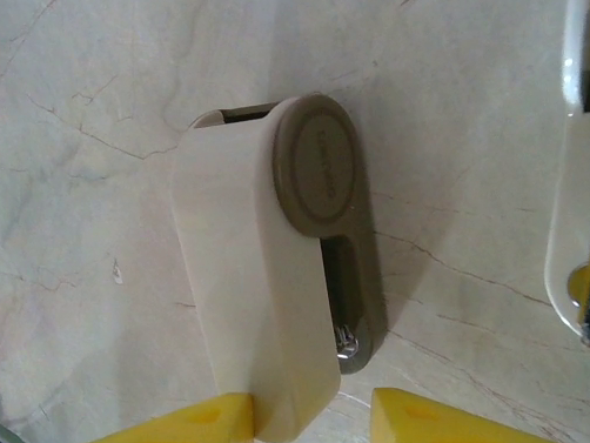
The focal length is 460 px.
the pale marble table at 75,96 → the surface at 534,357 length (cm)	14.5
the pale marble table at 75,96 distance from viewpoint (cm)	14.6
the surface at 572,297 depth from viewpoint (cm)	7.1
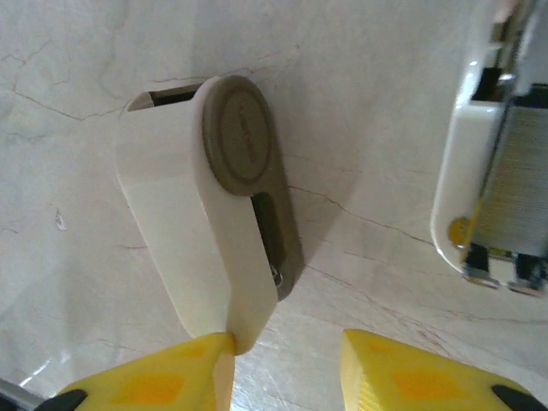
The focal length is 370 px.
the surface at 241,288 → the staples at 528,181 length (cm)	5.8
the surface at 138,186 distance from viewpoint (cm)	7.4
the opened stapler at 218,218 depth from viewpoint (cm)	7.4
